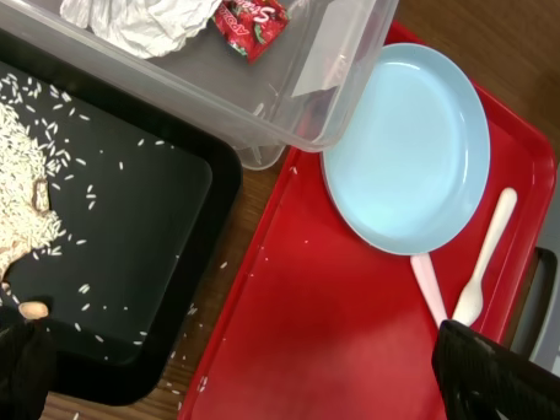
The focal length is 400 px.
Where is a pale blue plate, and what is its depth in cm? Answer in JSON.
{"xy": [405, 163], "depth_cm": 36.9}
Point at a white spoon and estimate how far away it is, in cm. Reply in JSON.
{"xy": [470, 299], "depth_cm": 39.5}
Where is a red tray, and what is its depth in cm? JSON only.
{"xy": [318, 353], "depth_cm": 34.6}
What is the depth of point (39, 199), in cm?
26.5
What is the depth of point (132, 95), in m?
0.256
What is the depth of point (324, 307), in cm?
34.6
